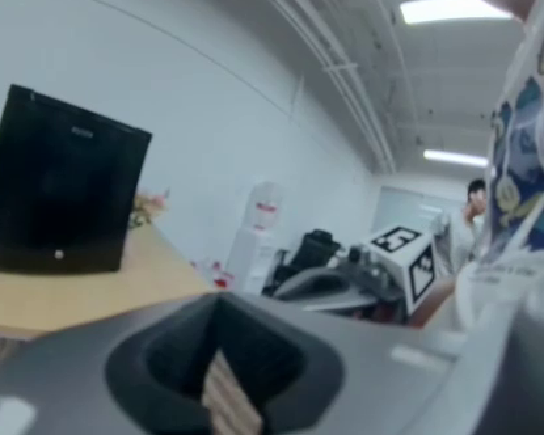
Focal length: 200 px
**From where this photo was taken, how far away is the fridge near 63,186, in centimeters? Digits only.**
30

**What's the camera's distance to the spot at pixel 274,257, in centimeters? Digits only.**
233

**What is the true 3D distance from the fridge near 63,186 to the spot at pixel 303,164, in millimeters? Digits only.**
2344

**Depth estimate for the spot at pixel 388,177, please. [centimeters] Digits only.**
450

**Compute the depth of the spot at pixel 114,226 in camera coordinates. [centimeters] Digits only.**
45

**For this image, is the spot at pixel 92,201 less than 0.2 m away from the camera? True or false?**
false

